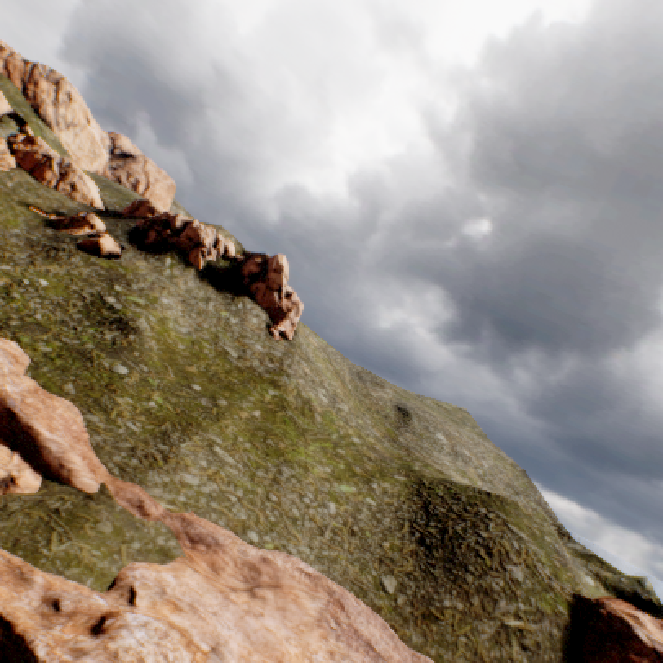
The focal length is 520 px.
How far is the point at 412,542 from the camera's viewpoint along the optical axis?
38.4 meters

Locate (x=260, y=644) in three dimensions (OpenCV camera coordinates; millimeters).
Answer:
(-3228, 14251, 21983)

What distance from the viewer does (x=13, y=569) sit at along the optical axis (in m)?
20.6

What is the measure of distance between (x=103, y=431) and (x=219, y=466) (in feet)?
26.4

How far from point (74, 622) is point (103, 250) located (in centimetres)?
4852

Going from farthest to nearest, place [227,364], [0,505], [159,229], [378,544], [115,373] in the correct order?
1. [159,229]
2. [227,364]
3. [115,373]
4. [378,544]
5. [0,505]

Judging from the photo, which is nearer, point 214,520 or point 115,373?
point 214,520

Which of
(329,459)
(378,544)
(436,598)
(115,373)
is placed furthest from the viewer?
(329,459)

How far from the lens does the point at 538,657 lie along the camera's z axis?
106ft

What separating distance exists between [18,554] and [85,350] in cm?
2352

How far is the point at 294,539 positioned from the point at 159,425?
13.2 m

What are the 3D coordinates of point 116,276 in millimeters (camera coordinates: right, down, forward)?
(-22990, -5417, 57853)

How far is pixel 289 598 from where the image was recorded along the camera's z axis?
2672 cm

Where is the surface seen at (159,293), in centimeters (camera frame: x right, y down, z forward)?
(-1897, -380, 5920)

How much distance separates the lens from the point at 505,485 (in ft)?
239

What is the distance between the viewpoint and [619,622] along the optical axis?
1372 inches

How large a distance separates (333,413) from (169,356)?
18567 mm

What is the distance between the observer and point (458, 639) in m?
31.2

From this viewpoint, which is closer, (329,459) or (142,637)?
(142,637)

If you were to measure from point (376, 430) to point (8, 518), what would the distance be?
4690 centimetres

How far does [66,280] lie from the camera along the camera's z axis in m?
52.9

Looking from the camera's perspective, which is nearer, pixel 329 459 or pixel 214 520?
pixel 214 520

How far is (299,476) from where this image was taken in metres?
41.1
